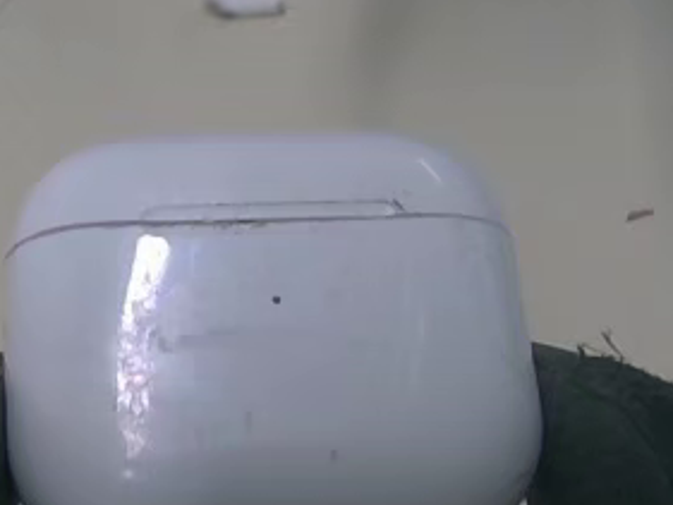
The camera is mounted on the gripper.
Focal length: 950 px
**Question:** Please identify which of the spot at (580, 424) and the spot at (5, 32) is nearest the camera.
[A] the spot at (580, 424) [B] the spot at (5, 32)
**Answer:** [A] the spot at (580, 424)

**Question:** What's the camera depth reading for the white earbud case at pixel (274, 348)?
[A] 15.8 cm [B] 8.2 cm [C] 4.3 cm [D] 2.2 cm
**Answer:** [B] 8.2 cm

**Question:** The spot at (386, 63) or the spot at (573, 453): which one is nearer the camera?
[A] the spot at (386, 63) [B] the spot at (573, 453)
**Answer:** [B] the spot at (573, 453)

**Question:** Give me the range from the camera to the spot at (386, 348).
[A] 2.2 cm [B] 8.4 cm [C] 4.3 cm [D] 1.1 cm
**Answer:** [B] 8.4 cm

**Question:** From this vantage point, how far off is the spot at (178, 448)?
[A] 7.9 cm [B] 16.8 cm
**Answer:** [A] 7.9 cm

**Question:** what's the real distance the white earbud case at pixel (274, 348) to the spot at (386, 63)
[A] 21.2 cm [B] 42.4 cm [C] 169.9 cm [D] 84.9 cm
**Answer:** [A] 21.2 cm

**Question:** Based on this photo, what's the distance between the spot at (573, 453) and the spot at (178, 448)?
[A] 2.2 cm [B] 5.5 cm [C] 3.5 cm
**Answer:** [C] 3.5 cm

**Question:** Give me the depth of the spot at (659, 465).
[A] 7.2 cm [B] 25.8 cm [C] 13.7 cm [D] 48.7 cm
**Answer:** [A] 7.2 cm

